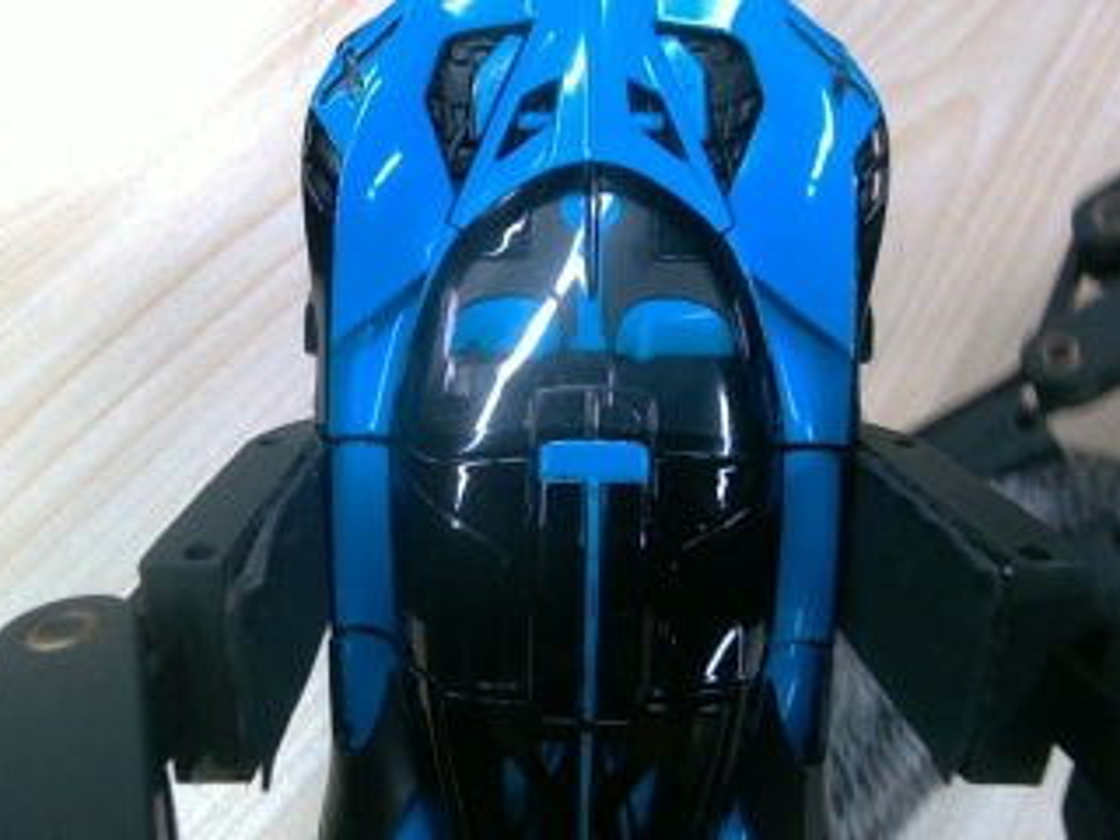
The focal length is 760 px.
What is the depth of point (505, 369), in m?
0.077
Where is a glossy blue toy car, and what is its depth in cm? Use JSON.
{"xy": [596, 166], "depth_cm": 7.9}
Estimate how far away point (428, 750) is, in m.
0.078
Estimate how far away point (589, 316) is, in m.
0.078
